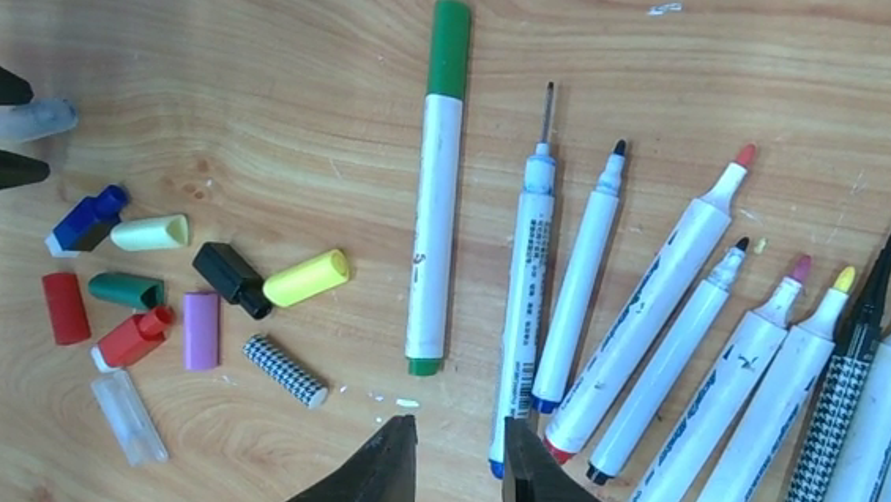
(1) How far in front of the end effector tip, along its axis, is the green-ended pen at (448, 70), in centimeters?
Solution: 12.8 centimeters
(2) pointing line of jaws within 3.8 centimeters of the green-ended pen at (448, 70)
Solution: yes
